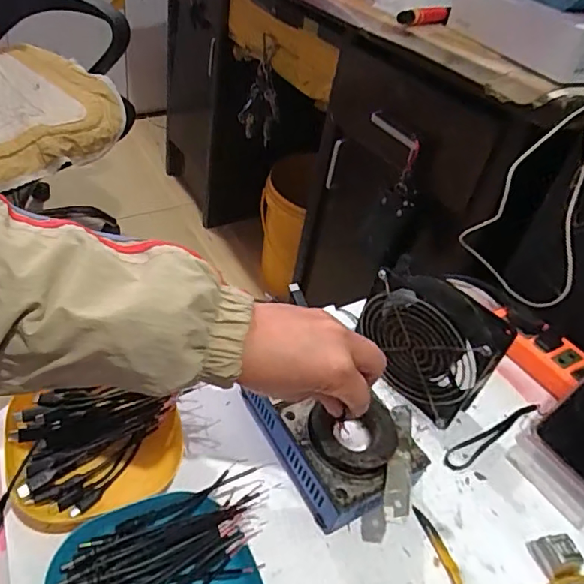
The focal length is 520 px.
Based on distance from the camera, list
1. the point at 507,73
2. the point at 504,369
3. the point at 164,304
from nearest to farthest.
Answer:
the point at 164,304 < the point at 507,73 < the point at 504,369

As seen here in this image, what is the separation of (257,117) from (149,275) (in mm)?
790

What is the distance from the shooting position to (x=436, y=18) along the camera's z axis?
63.2cm

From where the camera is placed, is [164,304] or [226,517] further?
[226,517]

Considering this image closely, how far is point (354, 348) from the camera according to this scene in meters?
0.38

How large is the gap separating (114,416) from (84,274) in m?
0.18

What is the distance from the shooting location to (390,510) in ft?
1.40

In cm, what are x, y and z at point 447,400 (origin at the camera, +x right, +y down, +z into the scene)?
(13.6, 9.4, 53.0)

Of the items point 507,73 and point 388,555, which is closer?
point 388,555

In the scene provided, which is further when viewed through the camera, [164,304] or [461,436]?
[461,436]

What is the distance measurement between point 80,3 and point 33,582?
3.558 ft

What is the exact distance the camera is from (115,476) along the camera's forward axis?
436mm

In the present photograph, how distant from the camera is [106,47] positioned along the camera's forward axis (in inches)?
42.63

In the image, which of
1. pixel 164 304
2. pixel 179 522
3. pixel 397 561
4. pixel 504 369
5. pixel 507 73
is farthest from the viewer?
pixel 504 369

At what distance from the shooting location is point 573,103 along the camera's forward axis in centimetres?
50.9

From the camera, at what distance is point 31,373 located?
0.33 metres

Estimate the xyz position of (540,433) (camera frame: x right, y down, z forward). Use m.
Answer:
(0.213, 0.119, 0.533)

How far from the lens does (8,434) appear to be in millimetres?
416

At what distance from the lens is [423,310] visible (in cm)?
50.0

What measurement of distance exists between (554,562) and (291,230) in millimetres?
804

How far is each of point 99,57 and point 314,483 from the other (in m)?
1.08

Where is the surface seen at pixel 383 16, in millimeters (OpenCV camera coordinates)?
(115, -354, 644)

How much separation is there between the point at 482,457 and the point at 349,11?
0.54 metres
